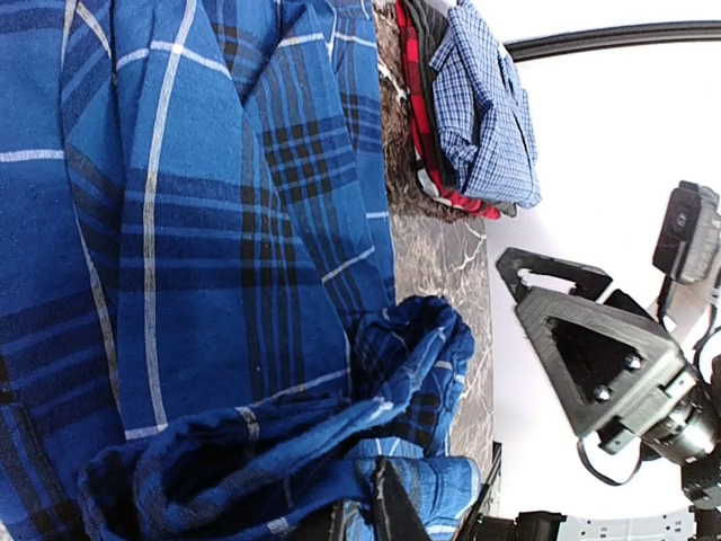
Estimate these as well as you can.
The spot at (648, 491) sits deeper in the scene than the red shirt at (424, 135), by 6.6 inches.
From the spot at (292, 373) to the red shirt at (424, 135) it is 10.4 inches.
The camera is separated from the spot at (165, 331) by 4.4 inches.
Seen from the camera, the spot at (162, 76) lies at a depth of 4.2 inches.
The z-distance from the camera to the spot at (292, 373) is 6.1 inches.
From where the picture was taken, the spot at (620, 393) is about 5.7 inches away.
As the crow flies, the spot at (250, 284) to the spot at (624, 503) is 32.7 inches.
